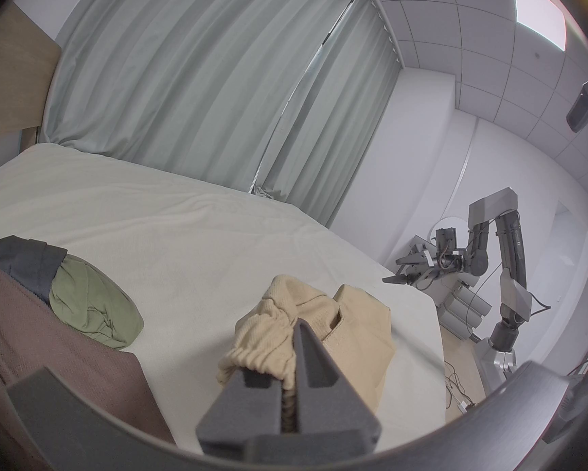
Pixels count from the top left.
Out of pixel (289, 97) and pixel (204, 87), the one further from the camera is pixel (289, 97).
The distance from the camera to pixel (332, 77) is 3.7 feet.
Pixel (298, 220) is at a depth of 4.0 feet.
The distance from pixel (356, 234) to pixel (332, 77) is 5.8 feet.
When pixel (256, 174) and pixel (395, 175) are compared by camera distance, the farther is pixel (395, 175).
